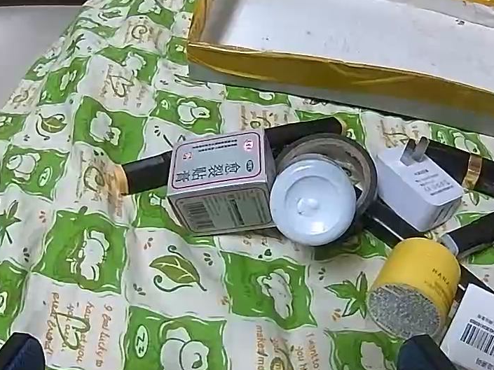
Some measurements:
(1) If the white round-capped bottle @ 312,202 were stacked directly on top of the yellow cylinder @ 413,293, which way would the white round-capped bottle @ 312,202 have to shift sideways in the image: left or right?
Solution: right
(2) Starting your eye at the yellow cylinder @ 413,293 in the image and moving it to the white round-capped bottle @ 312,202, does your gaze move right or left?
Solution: left
